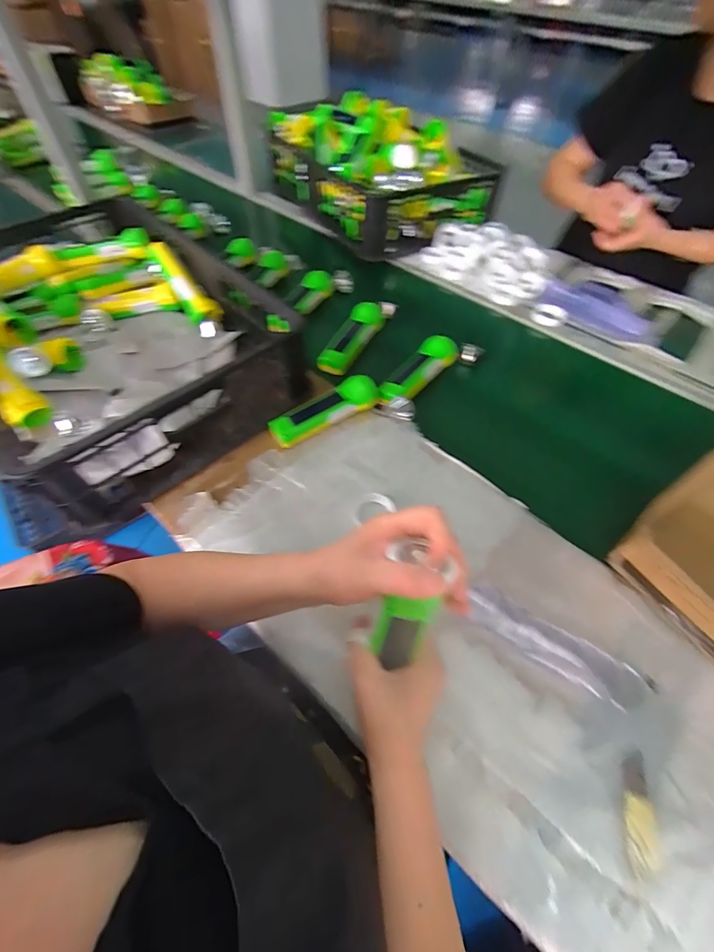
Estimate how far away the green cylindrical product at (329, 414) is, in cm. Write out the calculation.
Endpoints: (272, 437), (376, 384)
Real size ~ 17.7 cm
Apparent size = sqrt((376 - 272)**2 + (437 - 384)**2) = 117 px
Focal length ~ 380 px
Distance = focal length * real size / apparent size = 380 * 17.7 / 117 = 57.5 cm
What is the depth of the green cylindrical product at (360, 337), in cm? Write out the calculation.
Endpoints: (381, 302), (323, 373)
Real size ~ 16.8 cm
Apparent size = sqrt((381 - 323)**2 + (373 - 302)**2) = 92 px
Distance = focal length * real size / apparent size = 380 * 16.8 / 92 = 69.4 cm
